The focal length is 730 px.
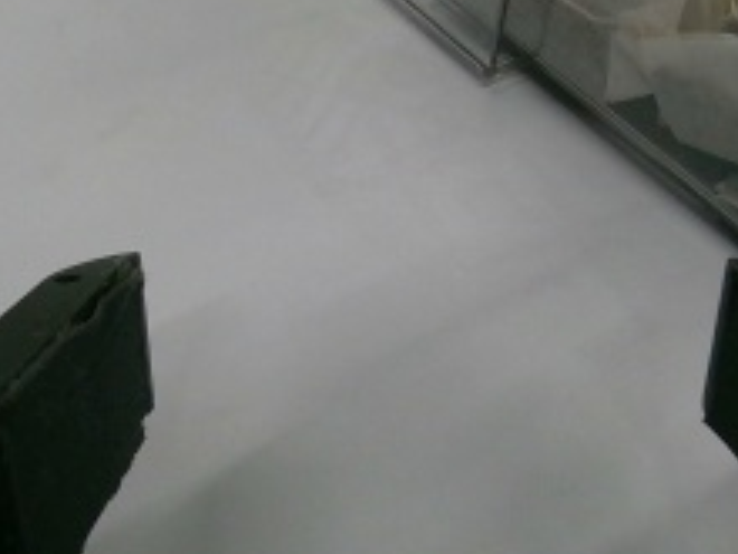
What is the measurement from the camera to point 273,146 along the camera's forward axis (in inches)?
6.28

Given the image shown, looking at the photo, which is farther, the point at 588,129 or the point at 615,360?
the point at 588,129

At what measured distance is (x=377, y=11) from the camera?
0.618ft

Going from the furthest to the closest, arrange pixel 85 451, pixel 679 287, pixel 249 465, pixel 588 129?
1. pixel 588 129
2. pixel 679 287
3. pixel 249 465
4. pixel 85 451

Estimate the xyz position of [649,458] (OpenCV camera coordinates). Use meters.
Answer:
(0.046, 0.030, 0.121)

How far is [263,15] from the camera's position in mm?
187

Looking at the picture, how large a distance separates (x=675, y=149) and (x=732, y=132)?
1.7cm

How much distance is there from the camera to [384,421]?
0.405 feet

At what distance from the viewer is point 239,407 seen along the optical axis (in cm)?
12.4

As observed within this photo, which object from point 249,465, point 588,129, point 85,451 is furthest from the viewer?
point 588,129

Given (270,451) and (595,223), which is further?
(595,223)

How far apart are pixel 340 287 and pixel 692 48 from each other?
0.077 meters

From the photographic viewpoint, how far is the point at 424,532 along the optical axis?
0.113 meters

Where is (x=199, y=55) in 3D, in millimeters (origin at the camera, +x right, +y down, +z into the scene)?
(-42, -54, 177)

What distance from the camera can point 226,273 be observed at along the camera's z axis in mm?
140

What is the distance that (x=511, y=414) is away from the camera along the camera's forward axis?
0.125 meters

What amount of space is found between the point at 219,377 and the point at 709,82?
0.102 m

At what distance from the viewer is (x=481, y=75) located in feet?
0.573

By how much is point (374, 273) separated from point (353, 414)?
30mm

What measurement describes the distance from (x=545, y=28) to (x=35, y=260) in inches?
4.60

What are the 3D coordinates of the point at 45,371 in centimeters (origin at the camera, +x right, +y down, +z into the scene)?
(-3.1, 0.9, 6.9)

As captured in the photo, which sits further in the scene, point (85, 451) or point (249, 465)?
point (249, 465)

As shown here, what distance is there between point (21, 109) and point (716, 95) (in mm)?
146
